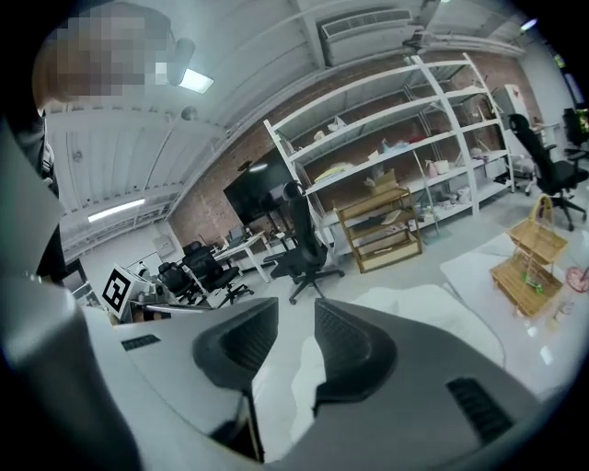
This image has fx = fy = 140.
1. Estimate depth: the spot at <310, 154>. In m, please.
1.58 m
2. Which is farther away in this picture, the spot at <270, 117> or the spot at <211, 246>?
the spot at <211, 246>
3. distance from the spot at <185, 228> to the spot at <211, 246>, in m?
1.55 m
